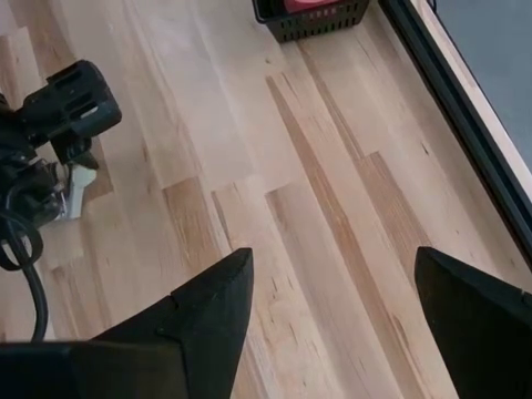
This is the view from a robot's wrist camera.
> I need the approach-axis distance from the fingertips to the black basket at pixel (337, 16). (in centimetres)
28.3 cm.
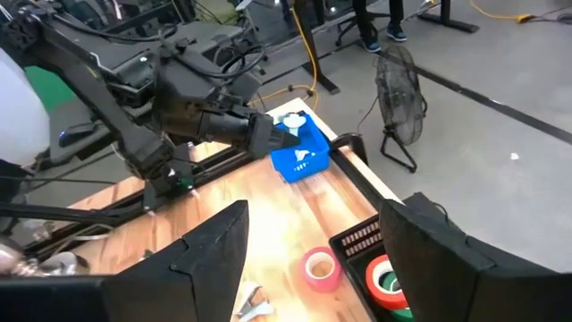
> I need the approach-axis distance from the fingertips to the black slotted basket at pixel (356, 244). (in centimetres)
26.8 cm.
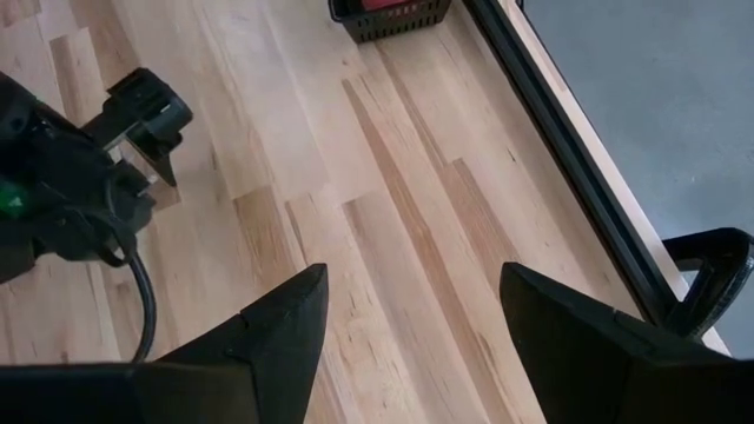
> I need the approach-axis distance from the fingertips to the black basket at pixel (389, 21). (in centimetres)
28.1 cm.
